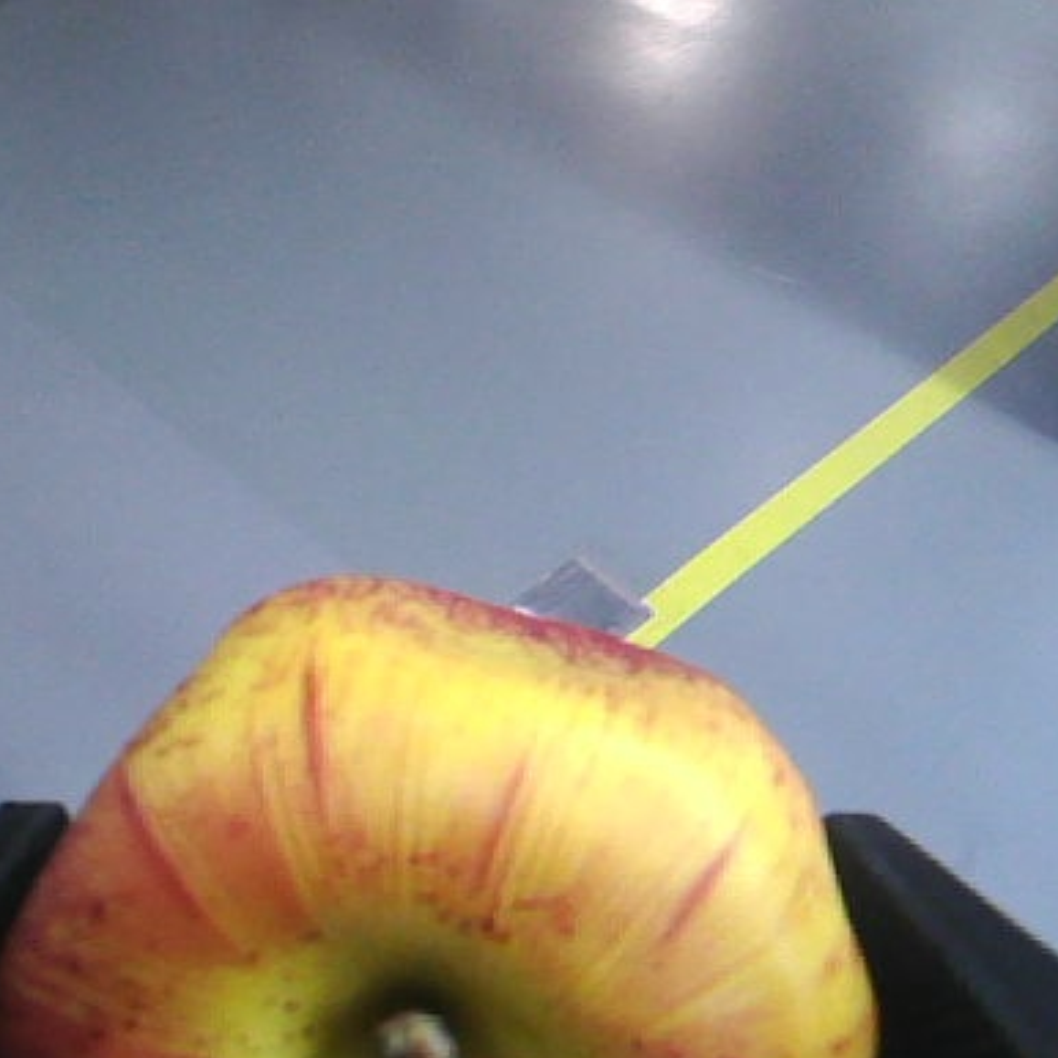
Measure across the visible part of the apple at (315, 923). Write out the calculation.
True size ≈ 6.3 cm
Opposite edges: (15, 923), (848, 923)
Size in pixels = 848 - 15 = 833 px
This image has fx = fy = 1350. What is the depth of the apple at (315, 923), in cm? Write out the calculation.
Depth = focal length × true size / size in pixels = 1350 × 6.3 / 833 = 10.2 cm
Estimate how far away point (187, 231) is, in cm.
200.4
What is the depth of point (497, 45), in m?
2.415
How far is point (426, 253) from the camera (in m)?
1.974
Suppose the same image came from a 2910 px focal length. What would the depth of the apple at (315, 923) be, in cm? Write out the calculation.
Depth = focal length × true size / size in pixels = 2910 × 6.3 / 833 = 22.0 cm
